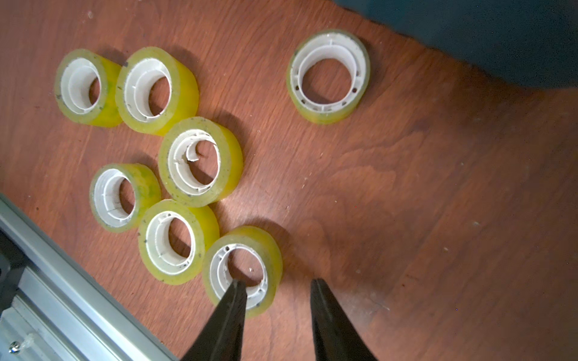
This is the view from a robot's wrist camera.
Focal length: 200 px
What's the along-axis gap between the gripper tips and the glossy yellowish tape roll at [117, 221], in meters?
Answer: approximately 0.046 m
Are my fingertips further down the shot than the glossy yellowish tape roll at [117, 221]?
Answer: yes
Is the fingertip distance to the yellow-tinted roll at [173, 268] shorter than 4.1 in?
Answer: yes
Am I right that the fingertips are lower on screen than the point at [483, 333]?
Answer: no
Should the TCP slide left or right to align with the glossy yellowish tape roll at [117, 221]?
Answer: left
